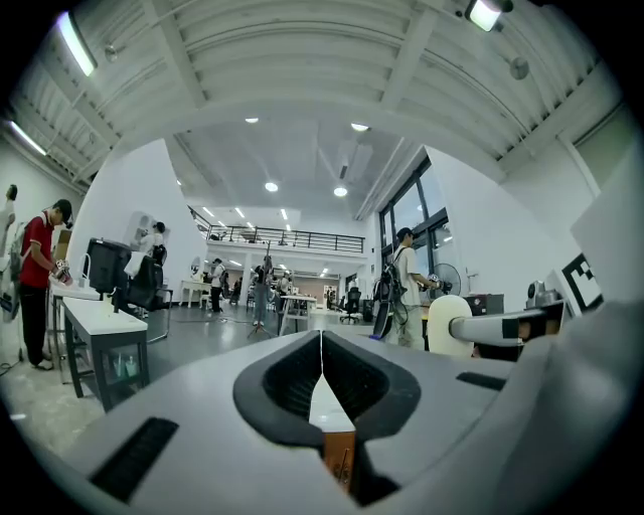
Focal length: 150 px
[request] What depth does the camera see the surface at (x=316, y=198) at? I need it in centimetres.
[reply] It's 677.1 centimetres away.
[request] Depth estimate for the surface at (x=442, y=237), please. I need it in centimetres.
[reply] Roughly 303.9 centimetres from the viewpoint.
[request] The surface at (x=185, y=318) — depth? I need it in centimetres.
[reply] Somewhere near 236.1 centimetres.
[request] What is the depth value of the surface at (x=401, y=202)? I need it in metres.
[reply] I'd estimate 4.752 metres.
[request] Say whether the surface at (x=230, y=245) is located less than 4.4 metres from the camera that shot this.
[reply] no
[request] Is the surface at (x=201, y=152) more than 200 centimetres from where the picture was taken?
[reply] yes
